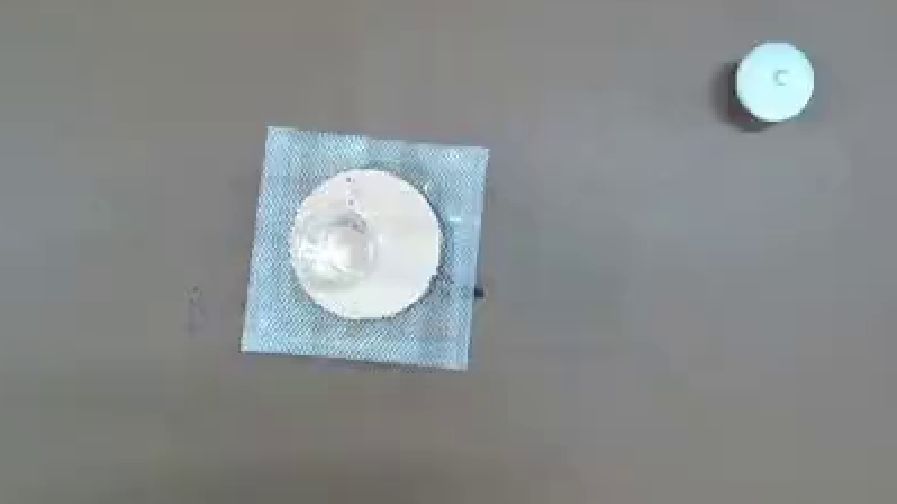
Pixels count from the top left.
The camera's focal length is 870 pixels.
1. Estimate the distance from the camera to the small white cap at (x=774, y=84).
Maybe 0.585 m.
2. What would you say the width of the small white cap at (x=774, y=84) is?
About 0.055 m, judging by the image.
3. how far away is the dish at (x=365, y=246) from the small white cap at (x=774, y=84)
My estimate is 0.300 m.
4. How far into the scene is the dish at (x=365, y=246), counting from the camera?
0.479 m, roughly.
